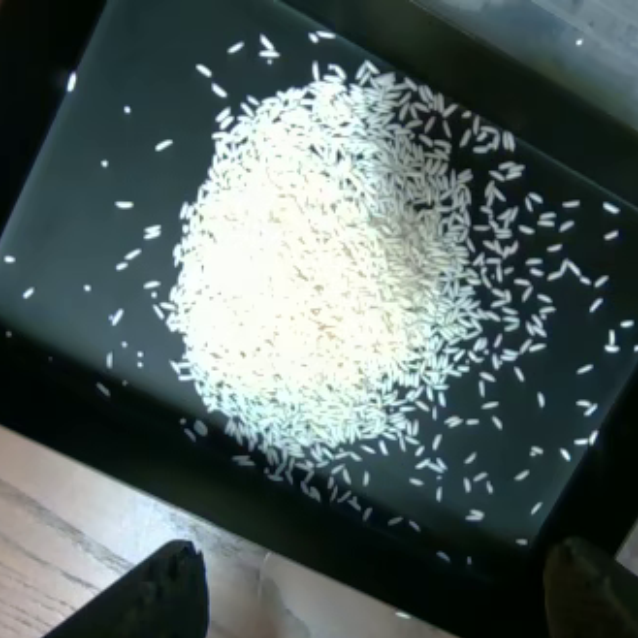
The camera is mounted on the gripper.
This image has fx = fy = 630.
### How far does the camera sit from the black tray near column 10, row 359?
It's 24.8cm away.

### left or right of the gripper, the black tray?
Going by the photo, left.

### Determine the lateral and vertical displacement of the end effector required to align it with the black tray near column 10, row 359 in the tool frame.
Go 14.3cm to the left and 4.0cm down.

